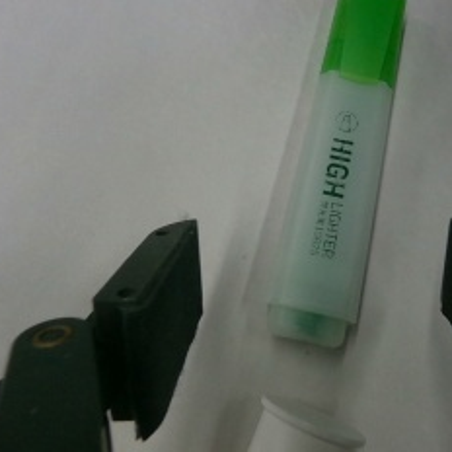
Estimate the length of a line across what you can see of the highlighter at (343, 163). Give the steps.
Real size ≈ 2.5 cm
Endpoints: (300, 156), (381, 170)
Size in pixels = √((381 - 300)² + (170 - 156)²) = 82 px
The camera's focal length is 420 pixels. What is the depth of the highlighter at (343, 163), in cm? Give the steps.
Distance from the camera = focal length · real size / size in pixels = 420 · 2.5 / 82 = 12.8 cm
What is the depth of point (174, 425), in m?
0.115
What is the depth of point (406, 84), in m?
0.152
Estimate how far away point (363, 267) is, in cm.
12.2
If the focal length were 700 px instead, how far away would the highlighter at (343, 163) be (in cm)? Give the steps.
Distance from the camera = focal length · real size / size in pixels = 700 · 2.5 / 82 = 21.3 cm
